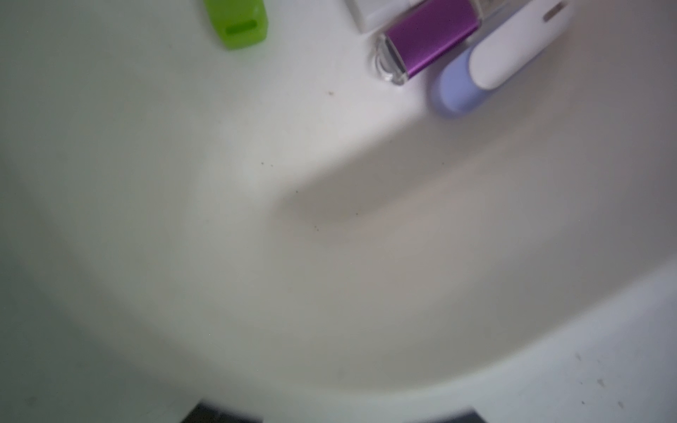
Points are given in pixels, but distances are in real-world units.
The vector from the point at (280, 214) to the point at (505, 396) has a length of 129 mm.
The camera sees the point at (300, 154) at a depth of 90 mm.
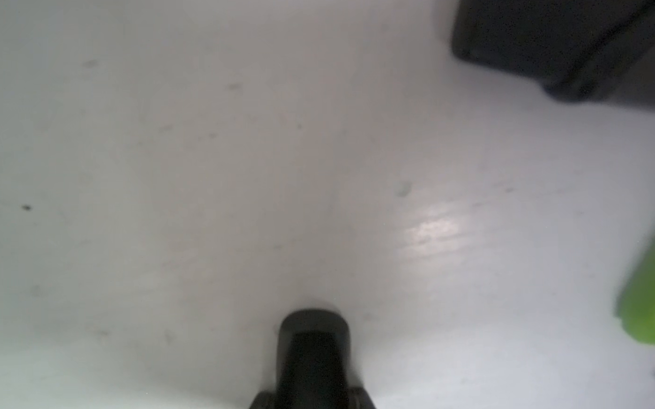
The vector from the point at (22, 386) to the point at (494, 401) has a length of 138 mm.
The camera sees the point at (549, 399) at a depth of 91 mm.
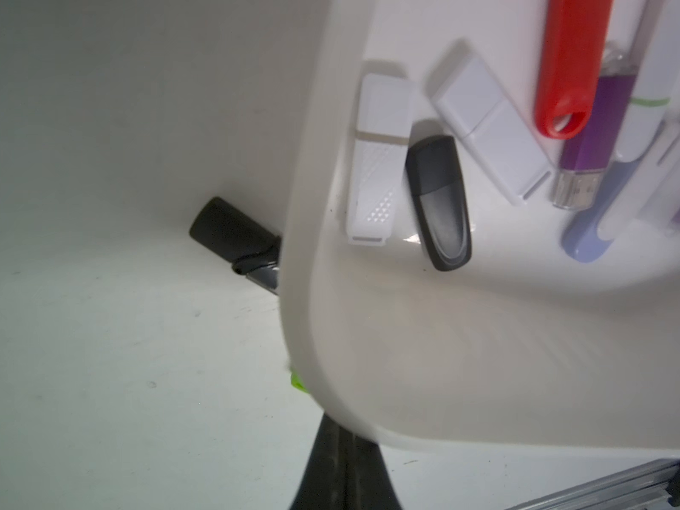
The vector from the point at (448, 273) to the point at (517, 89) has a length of 71 mm.
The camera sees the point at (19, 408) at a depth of 138 mm.
